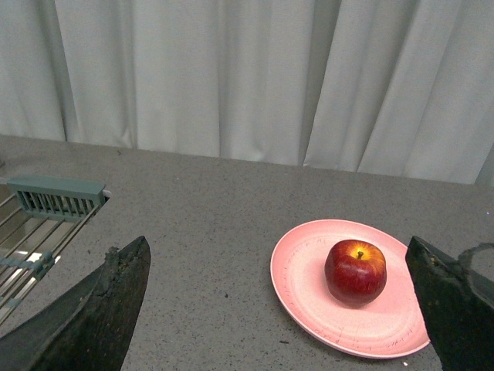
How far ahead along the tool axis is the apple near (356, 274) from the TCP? Looks like 18.7 cm.
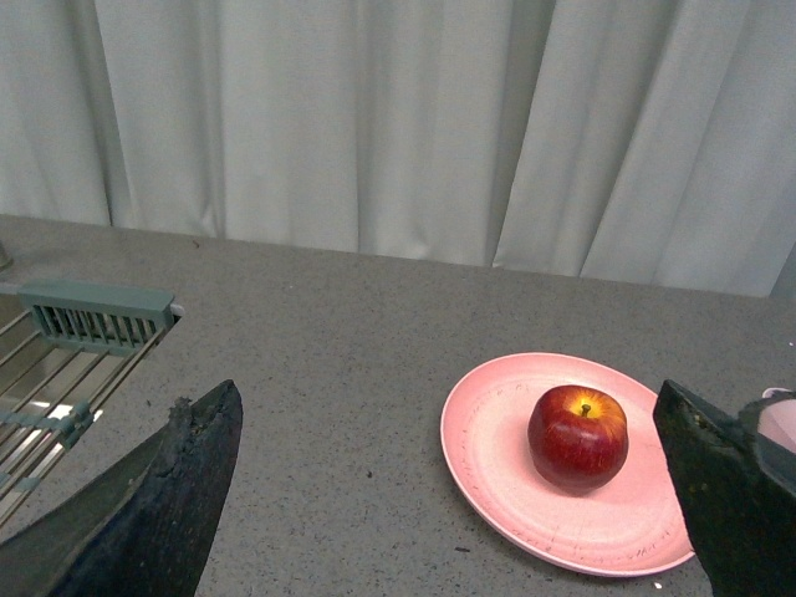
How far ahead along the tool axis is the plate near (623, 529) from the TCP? Looks like 16.3 cm.
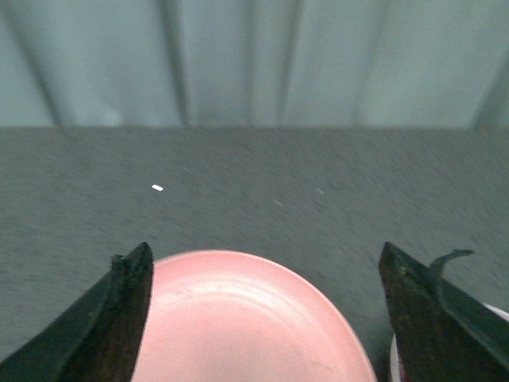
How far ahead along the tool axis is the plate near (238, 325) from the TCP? Looks like 11.1 cm.
